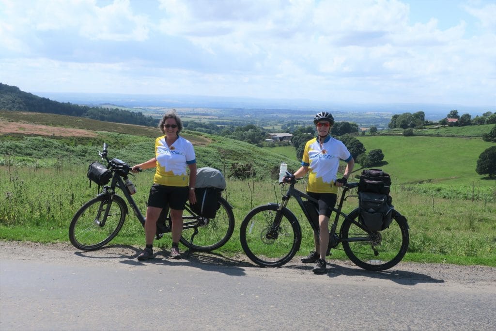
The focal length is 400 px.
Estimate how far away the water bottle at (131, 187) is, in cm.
618.0
